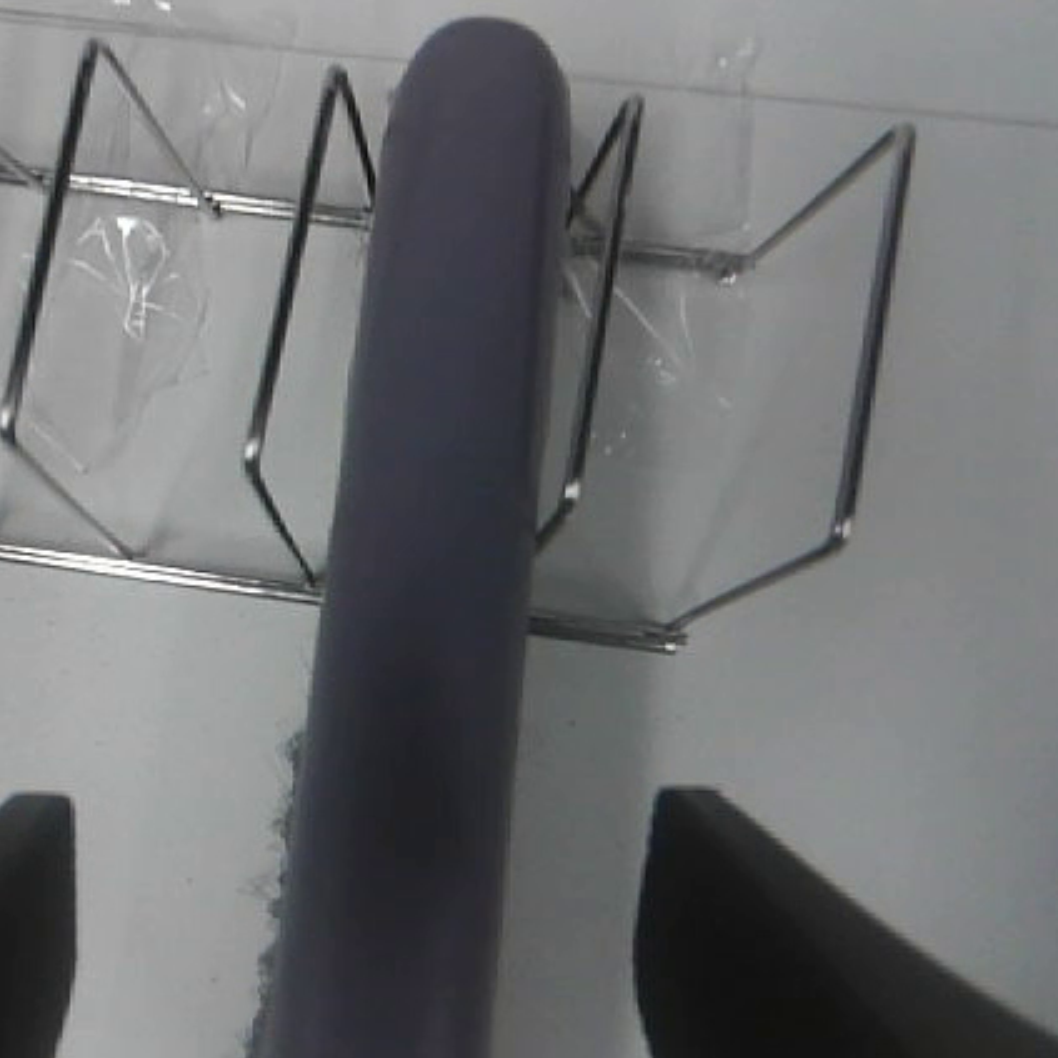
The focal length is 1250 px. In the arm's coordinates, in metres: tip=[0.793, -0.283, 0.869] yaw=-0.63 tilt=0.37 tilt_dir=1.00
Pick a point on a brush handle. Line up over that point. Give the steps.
Brush handle: pixel (373, 1054)
Where the gripper would land: (356, 802)
Gap right in the picture ≈ 0.002 m
Gap up in the picture ≈ -0.030 m
Picture right, in the arm's axes = (cos(yaw), sin(yaw)) = (cos(-0.63), sin(-0.63)) = (0.808, -0.589)
Picture up, in the arm's axes = (-sin(yaw), cos(yaw)) = (0.589, 0.808)
Move = gap right × picture right + gap up × picture up = 0.002 × (0.808, -0.589) + (-0.030) × (0.589, 0.808) = (-0.016, -0.025) m
Goal = tip + move = (0.793, -0.283) + (-0.016, -0.025) = (0.777, -0.308) m
Distance to move = √((-0.016)² + (-0.025)²) = 0.030 m
Lined up before the move (within 0.02 m)? 0.030 ≥ 0.02, so no
